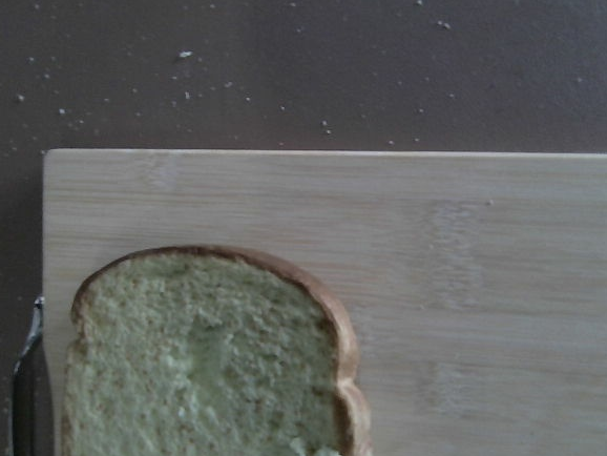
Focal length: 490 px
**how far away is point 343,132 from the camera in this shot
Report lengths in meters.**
About 0.195m

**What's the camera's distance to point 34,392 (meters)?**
About 0.211m

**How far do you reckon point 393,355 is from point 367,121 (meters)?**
About 0.091m

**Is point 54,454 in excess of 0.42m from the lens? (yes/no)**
No

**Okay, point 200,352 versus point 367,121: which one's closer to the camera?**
Point 200,352

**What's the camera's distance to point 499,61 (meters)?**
About 0.185m

